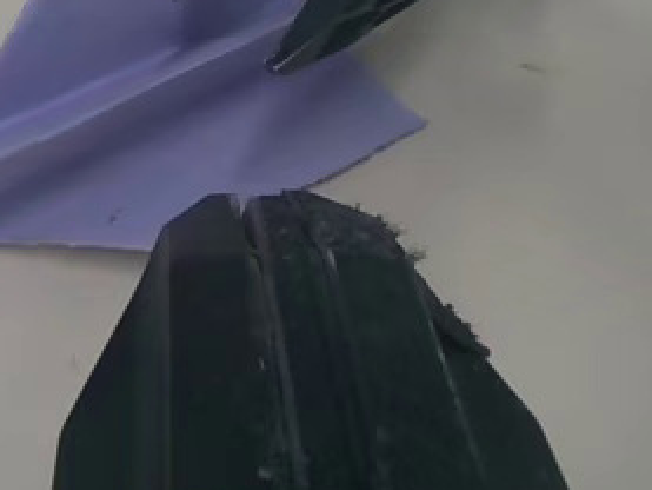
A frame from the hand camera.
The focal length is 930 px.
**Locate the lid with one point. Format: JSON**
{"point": null}

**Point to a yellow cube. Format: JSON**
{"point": null}

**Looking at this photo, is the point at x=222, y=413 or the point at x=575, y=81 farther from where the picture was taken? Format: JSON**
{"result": "point at x=575, y=81"}

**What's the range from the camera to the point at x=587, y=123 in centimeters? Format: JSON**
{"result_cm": 23.6}

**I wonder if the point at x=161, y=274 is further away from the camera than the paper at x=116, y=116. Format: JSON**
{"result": false}

